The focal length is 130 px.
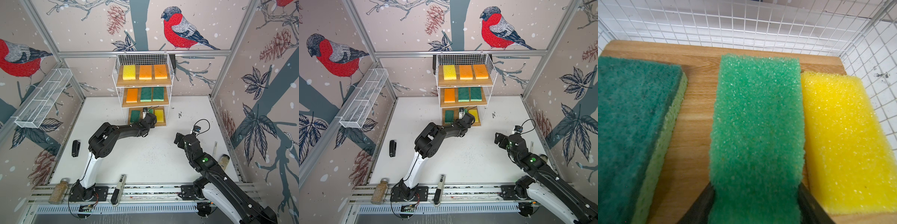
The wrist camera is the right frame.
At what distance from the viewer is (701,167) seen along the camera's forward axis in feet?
0.345

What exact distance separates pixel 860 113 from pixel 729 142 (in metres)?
0.122

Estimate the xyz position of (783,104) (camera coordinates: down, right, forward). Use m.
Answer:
(-0.005, 0.027, 0.091)

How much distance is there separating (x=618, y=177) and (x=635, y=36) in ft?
0.477

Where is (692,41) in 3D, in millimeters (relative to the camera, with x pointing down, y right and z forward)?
(-80, -67, 156)

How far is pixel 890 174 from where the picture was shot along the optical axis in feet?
0.303

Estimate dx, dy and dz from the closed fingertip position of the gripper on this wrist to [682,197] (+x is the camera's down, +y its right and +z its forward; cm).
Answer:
(1.0, -5.2, 0.2)

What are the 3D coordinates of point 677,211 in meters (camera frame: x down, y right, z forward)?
(0.066, -0.049, 0.093)

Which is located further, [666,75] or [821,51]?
[821,51]

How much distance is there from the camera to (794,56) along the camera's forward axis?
0.164 meters

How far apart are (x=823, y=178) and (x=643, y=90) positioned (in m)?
0.153

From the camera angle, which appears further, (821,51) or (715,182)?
(821,51)

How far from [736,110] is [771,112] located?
25 mm

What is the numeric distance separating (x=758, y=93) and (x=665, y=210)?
0.334 ft

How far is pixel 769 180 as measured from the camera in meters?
0.076

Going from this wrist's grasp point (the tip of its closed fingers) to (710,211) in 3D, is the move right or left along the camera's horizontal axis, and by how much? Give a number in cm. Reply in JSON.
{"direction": "left", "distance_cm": 2.6}

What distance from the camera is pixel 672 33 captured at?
0.147 metres

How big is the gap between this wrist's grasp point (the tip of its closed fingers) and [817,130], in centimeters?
6.5

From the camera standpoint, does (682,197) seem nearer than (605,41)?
Yes

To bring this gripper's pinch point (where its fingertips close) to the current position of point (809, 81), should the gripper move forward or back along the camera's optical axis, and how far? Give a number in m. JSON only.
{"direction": "forward", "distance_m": 0.029}

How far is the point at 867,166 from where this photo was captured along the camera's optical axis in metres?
0.094

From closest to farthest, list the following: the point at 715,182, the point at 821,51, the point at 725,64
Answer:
the point at 715,182 → the point at 725,64 → the point at 821,51

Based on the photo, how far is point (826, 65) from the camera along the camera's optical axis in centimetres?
16.3

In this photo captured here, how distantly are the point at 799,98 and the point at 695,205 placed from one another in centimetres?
9.1

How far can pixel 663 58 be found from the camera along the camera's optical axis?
0.477 feet

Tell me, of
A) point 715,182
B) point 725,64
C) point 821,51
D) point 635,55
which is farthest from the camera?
point 821,51

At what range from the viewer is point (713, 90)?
0.134 metres
